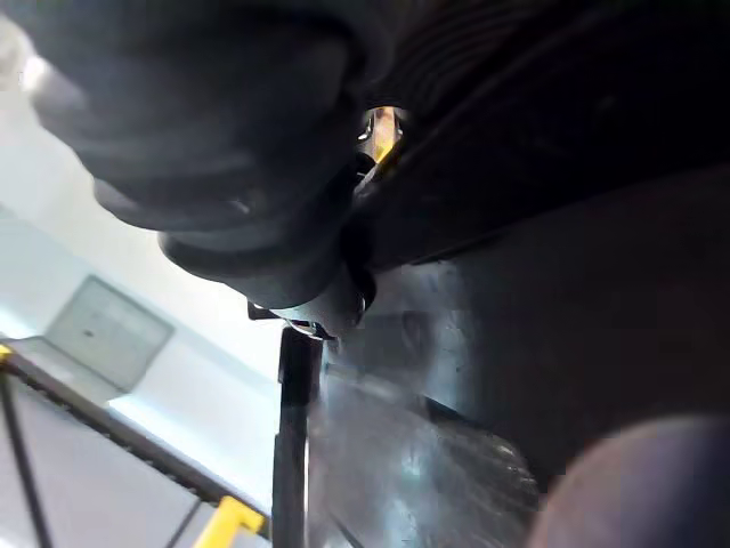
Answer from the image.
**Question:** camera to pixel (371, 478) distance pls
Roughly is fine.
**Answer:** 14 cm

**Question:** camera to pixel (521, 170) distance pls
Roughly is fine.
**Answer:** 7 cm

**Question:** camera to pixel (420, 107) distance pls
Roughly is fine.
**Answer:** 7 cm

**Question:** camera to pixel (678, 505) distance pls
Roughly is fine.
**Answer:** 5 cm

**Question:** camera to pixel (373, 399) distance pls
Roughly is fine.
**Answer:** 14 cm

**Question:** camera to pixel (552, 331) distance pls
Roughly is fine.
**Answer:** 8 cm

